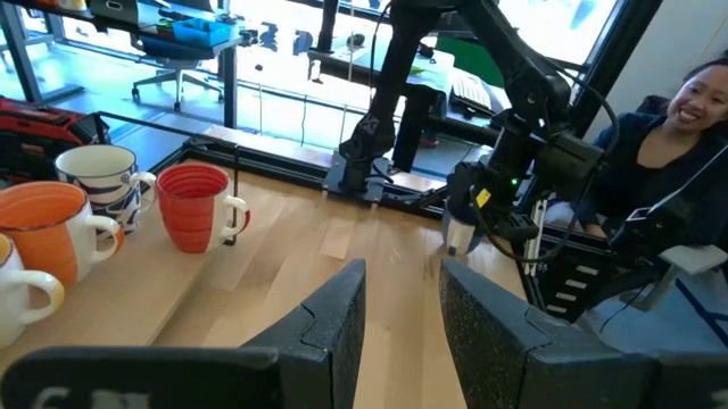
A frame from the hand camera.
Tell me if the orange mug near x=51, y=238 is further right than the fingers.
A. No
B. Yes
Answer: A
What about the handle near x=97, y=222, within 200 millimeters of the jaw tips?
A. Yes
B. No
Answer: B
Along the gripper's pointing direction, how far is the fingertip plane from the orange mug near x=51, y=238?
A. 239 millimeters
B. 149 millimeters
C. 382 millimeters
Answer: A
